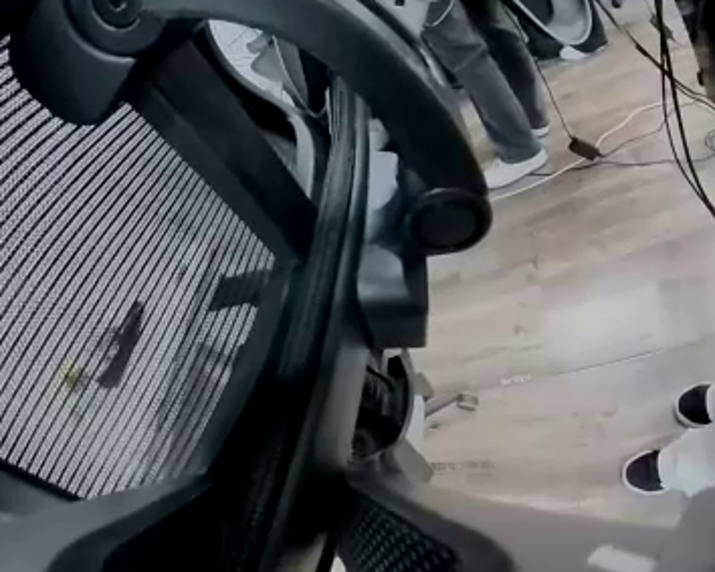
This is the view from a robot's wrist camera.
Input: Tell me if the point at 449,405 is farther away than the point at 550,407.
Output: yes
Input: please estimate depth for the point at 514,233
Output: 116.7 cm
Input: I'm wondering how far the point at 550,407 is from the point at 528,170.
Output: 91.6 cm
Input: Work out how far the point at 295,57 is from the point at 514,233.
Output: 116.1 cm
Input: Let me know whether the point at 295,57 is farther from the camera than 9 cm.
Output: yes
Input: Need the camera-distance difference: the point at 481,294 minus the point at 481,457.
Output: 29.3 cm
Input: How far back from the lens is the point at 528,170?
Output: 122.0 cm
